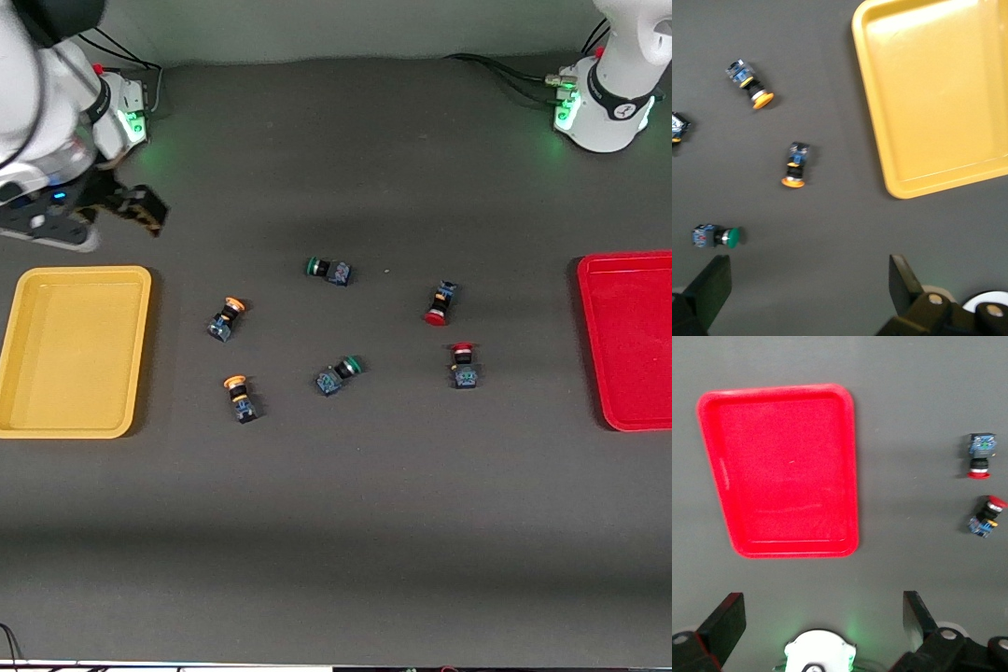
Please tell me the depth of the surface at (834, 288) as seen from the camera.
55.9 centimeters

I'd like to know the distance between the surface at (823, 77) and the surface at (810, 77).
2.2 centimeters

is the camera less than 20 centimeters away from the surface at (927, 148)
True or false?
false

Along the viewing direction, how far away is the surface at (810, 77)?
46.5 centimeters

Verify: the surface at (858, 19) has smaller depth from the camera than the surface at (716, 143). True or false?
true

